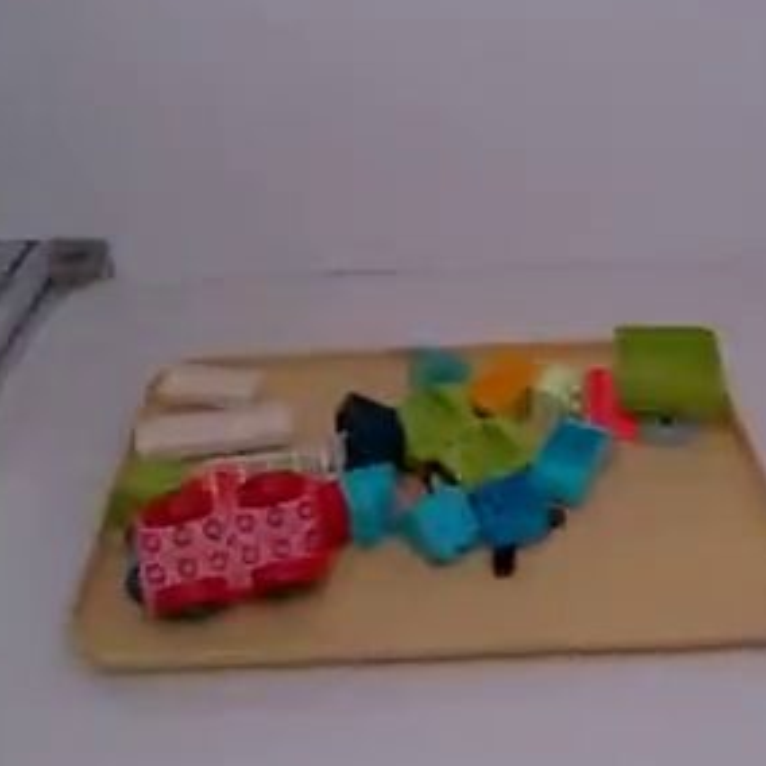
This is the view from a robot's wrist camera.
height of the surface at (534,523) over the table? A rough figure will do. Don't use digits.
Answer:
Two centimetres
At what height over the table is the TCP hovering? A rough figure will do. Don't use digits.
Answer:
Thirty-four centimetres
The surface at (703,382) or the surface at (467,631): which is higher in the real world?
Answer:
The surface at (703,382)
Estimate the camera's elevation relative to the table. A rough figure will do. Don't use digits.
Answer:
Forty-one centimetres
